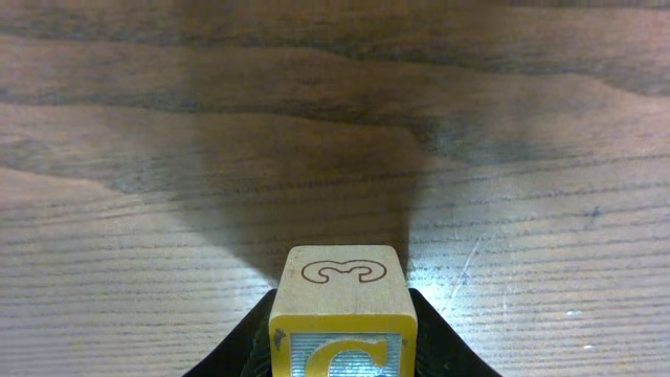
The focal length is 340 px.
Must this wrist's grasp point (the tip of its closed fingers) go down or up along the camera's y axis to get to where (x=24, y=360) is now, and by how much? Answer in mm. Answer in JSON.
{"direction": "down", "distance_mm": 25}

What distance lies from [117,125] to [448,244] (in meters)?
0.090

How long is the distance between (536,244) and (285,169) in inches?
2.86

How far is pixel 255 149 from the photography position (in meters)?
0.083

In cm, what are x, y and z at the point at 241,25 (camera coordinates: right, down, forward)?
(-2.0, -3.5, 7.2)

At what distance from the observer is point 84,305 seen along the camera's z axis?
10.5cm

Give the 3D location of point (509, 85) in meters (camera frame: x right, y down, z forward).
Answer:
(0.039, -0.023, 0.077)

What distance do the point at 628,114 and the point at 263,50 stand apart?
0.086 meters

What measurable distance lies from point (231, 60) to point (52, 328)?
10.7 cm

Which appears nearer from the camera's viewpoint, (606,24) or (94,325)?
(606,24)

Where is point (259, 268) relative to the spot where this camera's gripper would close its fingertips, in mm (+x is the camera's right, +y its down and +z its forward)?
(-22, -11, 3)

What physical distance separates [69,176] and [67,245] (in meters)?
0.023

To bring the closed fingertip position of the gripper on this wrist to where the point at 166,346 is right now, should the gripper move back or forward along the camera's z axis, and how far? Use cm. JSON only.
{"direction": "forward", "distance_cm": 1.7}

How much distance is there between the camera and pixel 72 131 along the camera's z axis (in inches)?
3.21

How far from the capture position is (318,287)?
0.255 feet

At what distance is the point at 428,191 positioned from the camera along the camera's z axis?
8.8cm

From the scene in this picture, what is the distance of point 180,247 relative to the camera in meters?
0.096

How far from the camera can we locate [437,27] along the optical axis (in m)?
0.072

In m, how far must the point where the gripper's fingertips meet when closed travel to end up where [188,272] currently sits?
0.044

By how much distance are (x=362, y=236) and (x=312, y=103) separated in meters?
0.038

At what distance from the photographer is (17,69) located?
0.248 ft

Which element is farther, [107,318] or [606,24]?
[107,318]

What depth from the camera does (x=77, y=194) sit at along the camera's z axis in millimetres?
89

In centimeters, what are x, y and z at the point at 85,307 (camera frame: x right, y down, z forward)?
(-7.9, 3.7, 10.5)
